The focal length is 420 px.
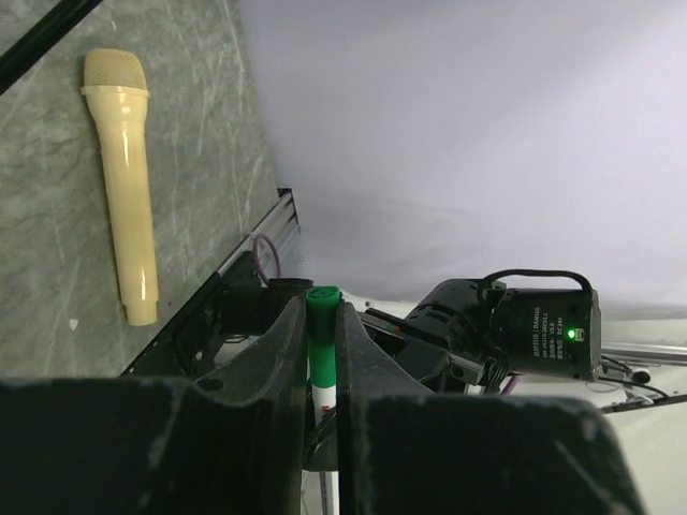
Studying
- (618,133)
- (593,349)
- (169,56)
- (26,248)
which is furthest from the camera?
(618,133)

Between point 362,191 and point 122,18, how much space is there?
0.439 m

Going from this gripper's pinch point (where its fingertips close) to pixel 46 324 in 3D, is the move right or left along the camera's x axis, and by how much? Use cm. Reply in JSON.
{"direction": "left", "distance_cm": 21.8}

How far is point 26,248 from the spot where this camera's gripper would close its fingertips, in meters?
0.269

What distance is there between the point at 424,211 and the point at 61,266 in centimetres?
55.8

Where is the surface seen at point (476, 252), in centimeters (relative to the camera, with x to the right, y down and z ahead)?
(24.5, -1.4, 76.7)

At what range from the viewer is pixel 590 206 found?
26.76 inches

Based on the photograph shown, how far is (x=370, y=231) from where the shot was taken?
0.781 m

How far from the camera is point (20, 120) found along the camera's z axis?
0.294 meters

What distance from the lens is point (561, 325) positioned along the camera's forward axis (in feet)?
0.792

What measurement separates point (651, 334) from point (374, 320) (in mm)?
793

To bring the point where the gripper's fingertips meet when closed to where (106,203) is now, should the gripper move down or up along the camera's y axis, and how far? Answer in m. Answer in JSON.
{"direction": "up", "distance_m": 0.068}

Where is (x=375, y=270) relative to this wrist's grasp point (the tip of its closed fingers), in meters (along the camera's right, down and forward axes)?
(0.071, 0.003, 0.682)

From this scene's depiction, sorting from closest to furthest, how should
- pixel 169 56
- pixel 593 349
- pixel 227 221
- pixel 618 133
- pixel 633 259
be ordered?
pixel 593 349 < pixel 169 56 < pixel 227 221 < pixel 618 133 < pixel 633 259

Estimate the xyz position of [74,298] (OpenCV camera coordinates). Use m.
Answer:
(-0.217, 0.031, 0.338)

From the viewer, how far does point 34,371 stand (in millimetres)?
307

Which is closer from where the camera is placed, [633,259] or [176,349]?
[176,349]

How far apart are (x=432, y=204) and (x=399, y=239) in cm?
9.3

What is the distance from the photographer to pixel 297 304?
0.131 m

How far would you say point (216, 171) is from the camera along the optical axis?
53.4 cm

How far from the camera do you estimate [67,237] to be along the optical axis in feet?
1.086

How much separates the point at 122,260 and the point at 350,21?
45.5 centimetres

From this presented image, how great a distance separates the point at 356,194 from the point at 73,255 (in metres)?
0.487

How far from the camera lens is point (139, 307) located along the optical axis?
1.247 feet

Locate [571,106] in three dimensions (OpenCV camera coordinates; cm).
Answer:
(32.8, -22.0, 59.5)

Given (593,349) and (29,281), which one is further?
(29,281)

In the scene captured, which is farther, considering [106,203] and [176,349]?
[176,349]
